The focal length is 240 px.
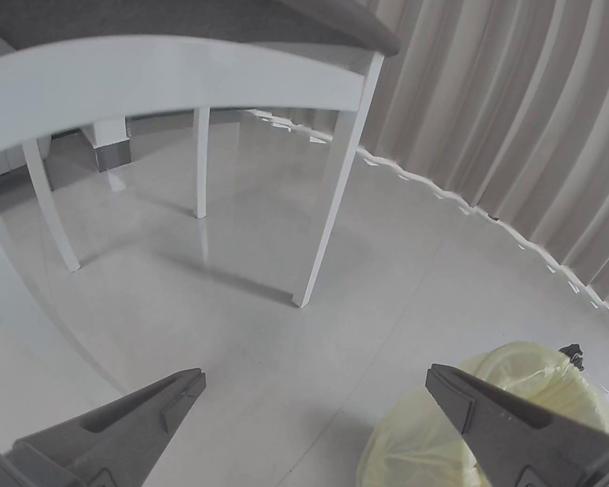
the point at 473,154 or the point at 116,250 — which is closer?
the point at 116,250

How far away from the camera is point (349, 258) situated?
62.0 cm

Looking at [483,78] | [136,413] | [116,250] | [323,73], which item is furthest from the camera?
[483,78]

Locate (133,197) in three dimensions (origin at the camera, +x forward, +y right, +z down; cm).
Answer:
(63.8, -51.3, -14.3)

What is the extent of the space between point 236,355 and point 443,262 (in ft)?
2.146

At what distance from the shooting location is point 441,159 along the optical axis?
117.2 cm

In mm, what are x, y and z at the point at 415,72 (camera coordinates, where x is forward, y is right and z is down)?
(1056, 579, -909)

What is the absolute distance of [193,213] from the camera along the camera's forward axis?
24.84 inches

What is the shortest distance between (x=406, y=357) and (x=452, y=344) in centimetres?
13.5

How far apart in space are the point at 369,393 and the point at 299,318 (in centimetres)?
18.3

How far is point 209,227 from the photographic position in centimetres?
60.1

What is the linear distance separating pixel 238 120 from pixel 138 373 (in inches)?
65.24

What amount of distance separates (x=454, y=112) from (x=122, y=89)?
1.420m

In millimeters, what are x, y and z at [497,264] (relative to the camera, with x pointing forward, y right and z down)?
(771, 734, 75)

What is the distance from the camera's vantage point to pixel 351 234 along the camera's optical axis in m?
0.709

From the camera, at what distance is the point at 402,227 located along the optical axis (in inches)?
32.10

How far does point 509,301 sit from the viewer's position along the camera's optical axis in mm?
614

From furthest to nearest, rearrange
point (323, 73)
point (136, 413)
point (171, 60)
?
1. point (323, 73)
2. point (171, 60)
3. point (136, 413)

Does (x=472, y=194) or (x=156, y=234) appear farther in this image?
(x=472, y=194)

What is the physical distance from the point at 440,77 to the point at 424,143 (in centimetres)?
35.7

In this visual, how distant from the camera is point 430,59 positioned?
991mm

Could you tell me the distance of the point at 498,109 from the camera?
88.5 cm

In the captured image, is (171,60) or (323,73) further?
(323,73)
